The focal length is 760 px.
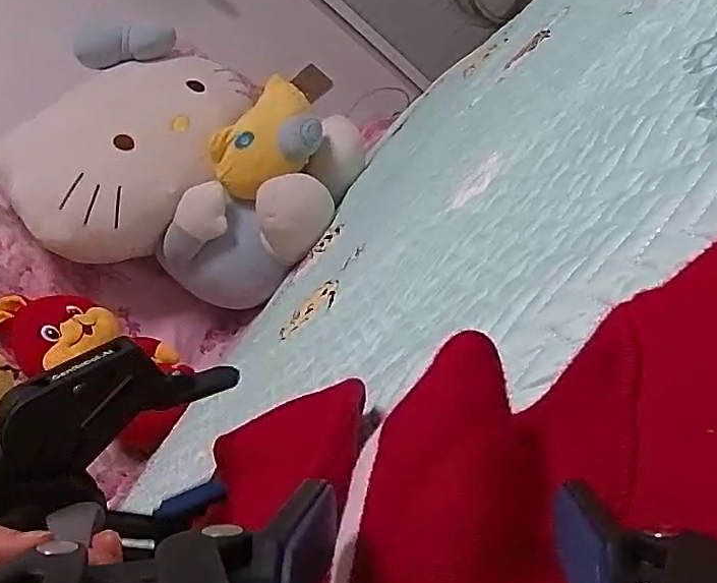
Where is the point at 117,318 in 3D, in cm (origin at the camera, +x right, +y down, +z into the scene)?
(-39.9, 4.2, 120.7)

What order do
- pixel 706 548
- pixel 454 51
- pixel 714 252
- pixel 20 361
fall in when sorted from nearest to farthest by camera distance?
pixel 706 548 → pixel 714 252 → pixel 20 361 → pixel 454 51

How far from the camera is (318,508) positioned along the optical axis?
12.6 cm

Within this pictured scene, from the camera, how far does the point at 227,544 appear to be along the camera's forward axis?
102mm

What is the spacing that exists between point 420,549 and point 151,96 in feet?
3.929

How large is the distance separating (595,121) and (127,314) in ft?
3.311

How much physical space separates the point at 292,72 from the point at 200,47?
0.283m

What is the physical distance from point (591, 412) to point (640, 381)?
14 millimetres

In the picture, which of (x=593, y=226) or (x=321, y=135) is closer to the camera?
(x=593, y=226)

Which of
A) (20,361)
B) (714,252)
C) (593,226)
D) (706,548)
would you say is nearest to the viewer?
(706,548)

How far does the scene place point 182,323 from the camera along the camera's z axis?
124.5cm

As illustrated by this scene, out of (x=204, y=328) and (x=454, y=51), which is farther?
(x=454, y=51)

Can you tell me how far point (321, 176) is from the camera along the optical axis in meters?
1.185

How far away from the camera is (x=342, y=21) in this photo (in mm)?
2316

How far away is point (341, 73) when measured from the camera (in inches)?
86.32

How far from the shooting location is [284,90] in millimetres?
1218

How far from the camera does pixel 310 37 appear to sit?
2.198 meters

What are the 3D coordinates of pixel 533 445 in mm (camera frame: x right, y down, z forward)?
(42, 37, 176)

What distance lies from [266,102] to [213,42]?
2.905ft

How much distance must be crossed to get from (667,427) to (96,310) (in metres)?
1.054

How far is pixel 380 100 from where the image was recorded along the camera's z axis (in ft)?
7.325

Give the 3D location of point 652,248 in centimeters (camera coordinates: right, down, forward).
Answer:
(8.4, -1.3, 20.6)
